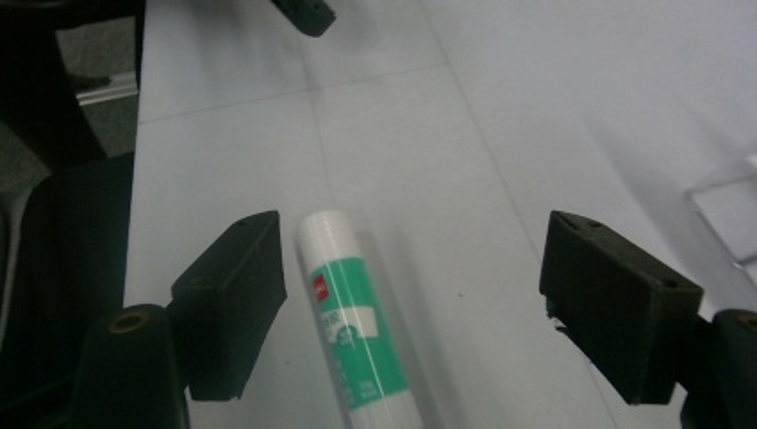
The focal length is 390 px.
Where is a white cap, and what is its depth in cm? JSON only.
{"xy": [327, 240], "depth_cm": 16.7}
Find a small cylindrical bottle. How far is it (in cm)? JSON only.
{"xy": [382, 406], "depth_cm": 13.8}
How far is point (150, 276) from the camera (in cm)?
18.9
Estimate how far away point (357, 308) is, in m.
0.154
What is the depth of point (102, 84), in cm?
107.3
